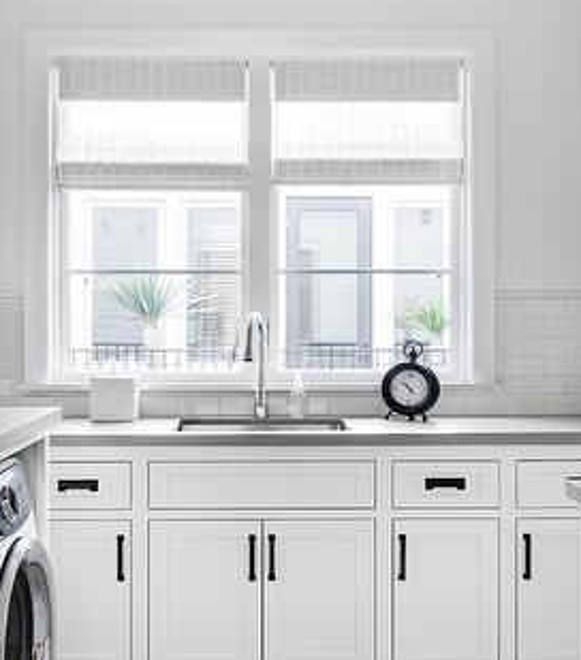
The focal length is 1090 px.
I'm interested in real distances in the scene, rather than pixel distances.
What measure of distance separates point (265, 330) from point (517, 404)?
100cm

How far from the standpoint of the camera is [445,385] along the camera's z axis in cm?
413

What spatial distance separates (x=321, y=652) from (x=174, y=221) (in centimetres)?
173

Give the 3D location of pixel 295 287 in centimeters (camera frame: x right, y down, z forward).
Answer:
(2, -16, 421)

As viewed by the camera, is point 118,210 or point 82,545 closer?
point 82,545

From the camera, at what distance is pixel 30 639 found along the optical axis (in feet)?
7.56

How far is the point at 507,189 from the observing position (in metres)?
4.18

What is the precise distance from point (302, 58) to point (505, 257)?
107 centimetres

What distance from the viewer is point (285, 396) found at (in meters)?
4.10

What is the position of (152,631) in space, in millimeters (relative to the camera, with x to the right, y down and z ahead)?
(-449, 982, 3458)

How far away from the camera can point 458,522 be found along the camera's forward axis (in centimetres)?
352

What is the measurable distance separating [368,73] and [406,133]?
0.87 ft

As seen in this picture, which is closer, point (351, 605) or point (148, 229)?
point (351, 605)

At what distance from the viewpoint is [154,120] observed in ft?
13.7

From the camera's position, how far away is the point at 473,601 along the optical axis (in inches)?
138

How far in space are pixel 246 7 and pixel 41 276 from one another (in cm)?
126

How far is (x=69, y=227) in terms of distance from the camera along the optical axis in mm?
4179

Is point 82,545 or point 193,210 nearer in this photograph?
point 82,545

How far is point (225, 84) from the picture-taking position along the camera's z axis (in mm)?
4155

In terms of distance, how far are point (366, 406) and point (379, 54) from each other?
132cm

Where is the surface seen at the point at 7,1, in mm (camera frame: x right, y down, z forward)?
(-1053, -1213, 4117)
